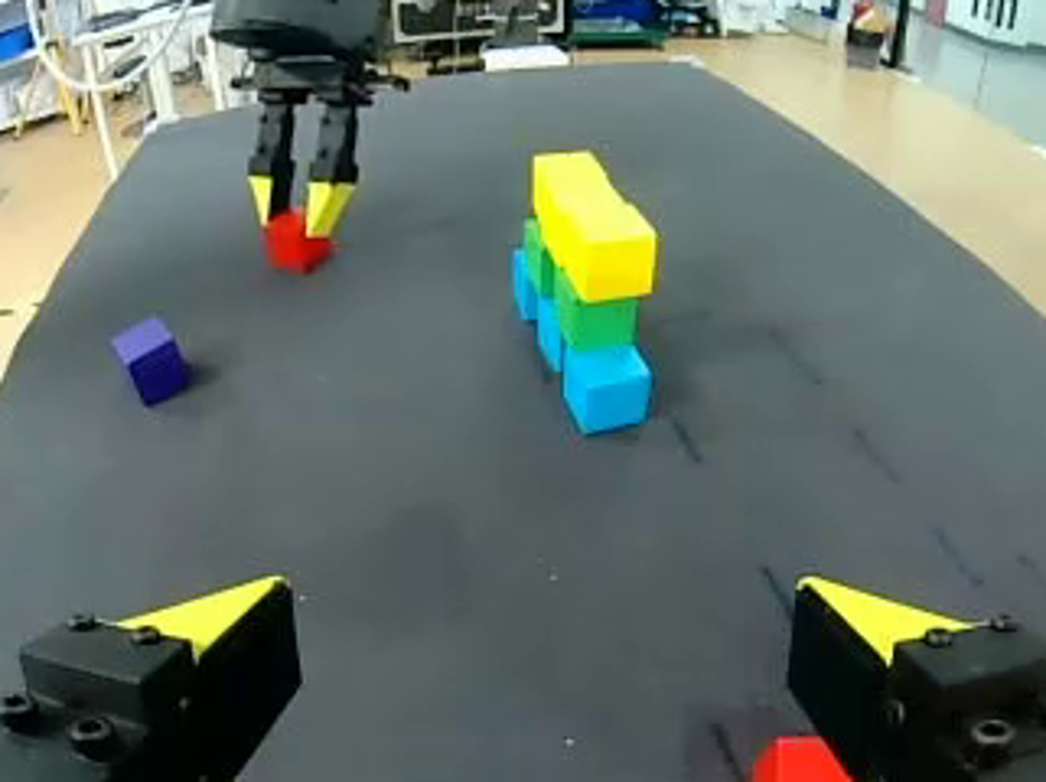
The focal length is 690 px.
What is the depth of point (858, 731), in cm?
7.5
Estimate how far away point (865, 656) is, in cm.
7.6
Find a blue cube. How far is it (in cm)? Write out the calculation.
Pixel: (601, 379)
Opposite edges: (602, 349), (613, 429)
Size in pixels = sqrt((613 - 602)^2 + (429 - 349)^2) = 81 px
Real size: about 3.7 cm
Depth = focal length * real size / size in pixels = 690 * 3.7 / 81 = 31.5 cm
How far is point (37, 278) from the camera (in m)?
1.820
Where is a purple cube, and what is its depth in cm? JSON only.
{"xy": [151, 356], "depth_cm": 30.4}
